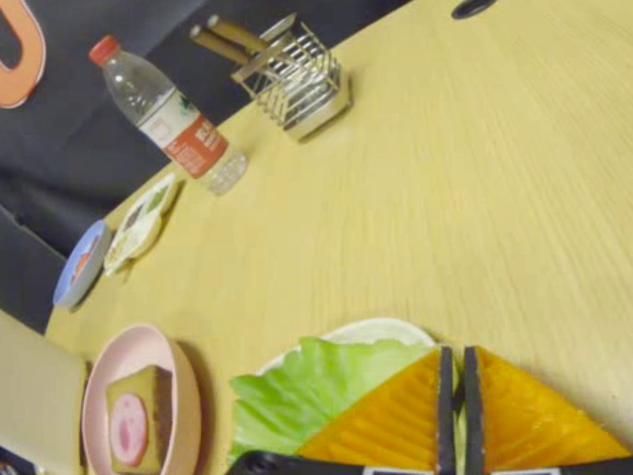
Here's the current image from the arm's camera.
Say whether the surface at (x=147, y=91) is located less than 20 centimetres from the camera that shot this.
Nope

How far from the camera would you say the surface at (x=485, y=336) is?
Approx. 18.5 centimetres

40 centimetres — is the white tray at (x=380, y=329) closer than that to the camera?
Yep

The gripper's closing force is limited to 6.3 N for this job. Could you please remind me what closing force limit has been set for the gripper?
The gripper's closing force limit is 6.3 N.

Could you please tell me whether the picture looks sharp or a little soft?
The picture looks a little soft, with fine details slightly blurred.

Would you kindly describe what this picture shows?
A gripper with orange fingers reaches over a light wood-look table that holds a plate of green lettuce, a pink bowl with food in it, a plastic bottle, a wire basket and some small dishes.

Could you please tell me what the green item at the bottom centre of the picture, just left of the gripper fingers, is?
A lettuce leaf

